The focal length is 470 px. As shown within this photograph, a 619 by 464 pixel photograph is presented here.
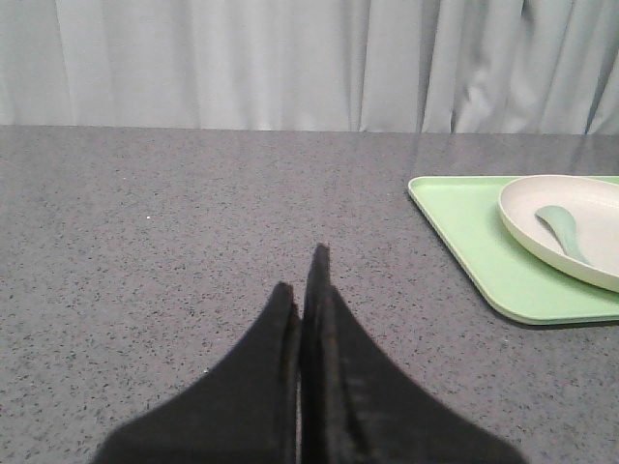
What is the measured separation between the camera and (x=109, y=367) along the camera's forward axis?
0.328 metres

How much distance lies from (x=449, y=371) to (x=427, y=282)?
4.13 inches

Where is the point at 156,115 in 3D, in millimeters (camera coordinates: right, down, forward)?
(-240, -148, 740)

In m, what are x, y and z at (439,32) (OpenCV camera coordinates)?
(0.200, -0.275, 0.737)

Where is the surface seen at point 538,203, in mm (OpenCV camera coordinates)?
(275, -9, 575)

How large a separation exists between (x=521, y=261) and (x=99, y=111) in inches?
24.39

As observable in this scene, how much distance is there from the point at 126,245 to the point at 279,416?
16.87 inches

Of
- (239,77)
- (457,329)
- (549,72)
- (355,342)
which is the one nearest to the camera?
(355,342)

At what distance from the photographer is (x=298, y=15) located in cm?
70.2

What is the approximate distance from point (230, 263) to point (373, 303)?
0.137m

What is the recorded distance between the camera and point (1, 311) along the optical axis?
36.9 centimetres

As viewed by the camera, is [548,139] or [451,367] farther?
[548,139]

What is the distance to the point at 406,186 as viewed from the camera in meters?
0.620

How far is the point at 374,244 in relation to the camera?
1.603 ft

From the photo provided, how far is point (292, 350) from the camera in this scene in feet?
0.322

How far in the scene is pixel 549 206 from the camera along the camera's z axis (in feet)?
1.799

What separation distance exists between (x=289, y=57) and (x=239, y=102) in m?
0.106

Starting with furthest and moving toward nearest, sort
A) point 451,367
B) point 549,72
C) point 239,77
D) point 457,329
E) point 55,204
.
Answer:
point 549,72
point 239,77
point 55,204
point 457,329
point 451,367

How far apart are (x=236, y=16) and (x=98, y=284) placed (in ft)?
1.487

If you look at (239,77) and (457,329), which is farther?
(239,77)

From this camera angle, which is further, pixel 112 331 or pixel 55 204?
pixel 55 204

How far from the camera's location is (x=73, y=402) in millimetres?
302

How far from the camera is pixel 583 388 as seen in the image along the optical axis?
34.0 cm
